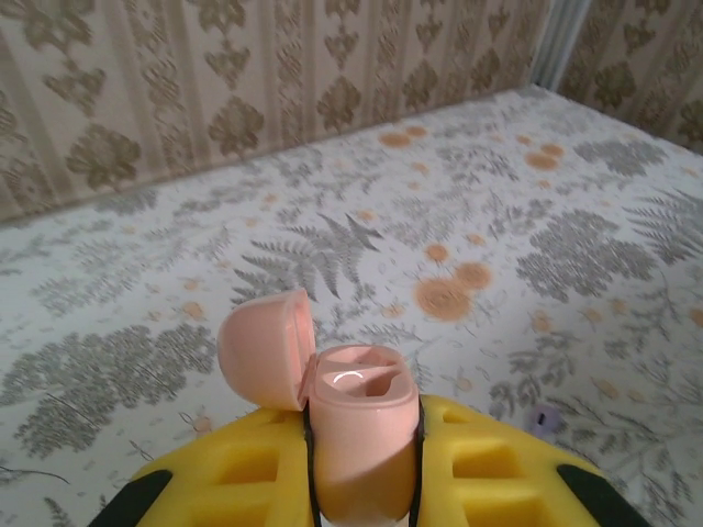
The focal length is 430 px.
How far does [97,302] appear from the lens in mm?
320

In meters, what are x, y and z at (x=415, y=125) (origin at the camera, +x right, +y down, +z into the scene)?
(0.081, -0.186, 0.575)

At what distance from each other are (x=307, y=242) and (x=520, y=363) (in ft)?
0.665

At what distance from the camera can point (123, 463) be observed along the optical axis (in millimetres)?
238

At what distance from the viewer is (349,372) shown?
86 millimetres

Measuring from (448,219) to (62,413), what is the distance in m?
0.347

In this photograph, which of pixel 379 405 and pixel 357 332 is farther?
pixel 357 332

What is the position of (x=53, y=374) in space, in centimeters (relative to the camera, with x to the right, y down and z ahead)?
(-19.6, 7.2, 27.5)

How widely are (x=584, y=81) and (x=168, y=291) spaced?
74.1 cm

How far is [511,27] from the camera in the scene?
0.660m

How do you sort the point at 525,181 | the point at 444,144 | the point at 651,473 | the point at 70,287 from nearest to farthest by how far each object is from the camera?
the point at 651,473, the point at 70,287, the point at 525,181, the point at 444,144

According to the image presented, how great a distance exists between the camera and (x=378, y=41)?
0.535 meters

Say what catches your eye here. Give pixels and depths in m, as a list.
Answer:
- case (357, 422): 0.070 m

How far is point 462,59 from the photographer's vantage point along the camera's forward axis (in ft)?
2.101

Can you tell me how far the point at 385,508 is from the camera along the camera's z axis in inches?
2.84

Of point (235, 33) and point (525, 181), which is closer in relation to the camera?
point (235, 33)

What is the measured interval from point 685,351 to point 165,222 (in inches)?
17.52

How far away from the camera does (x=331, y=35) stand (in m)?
0.494
